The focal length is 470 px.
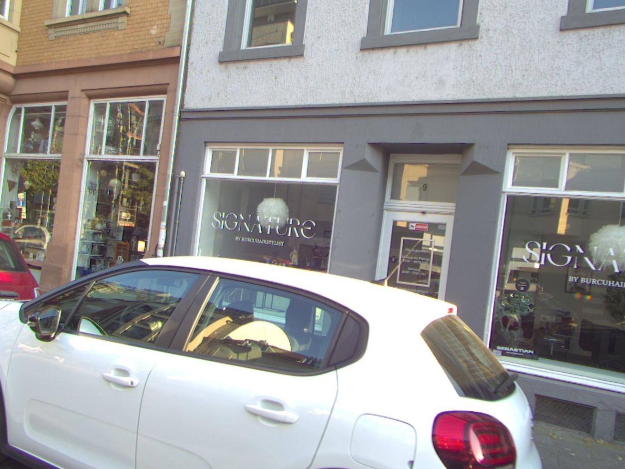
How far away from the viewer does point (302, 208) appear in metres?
11.5

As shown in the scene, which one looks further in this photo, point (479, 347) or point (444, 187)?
point (444, 187)

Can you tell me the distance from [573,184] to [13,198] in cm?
1056

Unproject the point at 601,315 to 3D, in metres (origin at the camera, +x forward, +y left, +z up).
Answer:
(9.85, -5.76, -1.57)

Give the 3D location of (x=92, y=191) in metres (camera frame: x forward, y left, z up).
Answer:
(9.00, 4.32, 0.82)

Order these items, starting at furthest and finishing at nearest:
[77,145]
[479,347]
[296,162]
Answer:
[77,145]
[296,162]
[479,347]

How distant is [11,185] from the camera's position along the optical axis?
9913 mm

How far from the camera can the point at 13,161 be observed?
1002cm

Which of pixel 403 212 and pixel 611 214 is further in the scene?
pixel 611 214

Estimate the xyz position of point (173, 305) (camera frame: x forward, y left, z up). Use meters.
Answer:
(3.94, 1.20, -0.59)

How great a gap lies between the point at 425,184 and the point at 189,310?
4.06 metres

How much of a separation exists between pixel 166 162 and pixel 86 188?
218 cm

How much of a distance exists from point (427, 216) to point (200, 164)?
3572 mm

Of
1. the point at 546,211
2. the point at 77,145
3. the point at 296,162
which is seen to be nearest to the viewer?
the point at 296,162

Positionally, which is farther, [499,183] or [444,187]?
[444,187]

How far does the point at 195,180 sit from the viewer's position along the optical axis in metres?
7.49

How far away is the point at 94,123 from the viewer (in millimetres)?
8920

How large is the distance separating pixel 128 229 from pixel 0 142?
140 inches

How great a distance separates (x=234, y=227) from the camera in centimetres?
880

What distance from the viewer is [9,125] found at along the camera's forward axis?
32.2ft

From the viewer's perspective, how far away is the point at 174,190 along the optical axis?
25.2ft

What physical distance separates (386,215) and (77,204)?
5.86 meters

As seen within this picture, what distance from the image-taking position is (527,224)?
10.5m
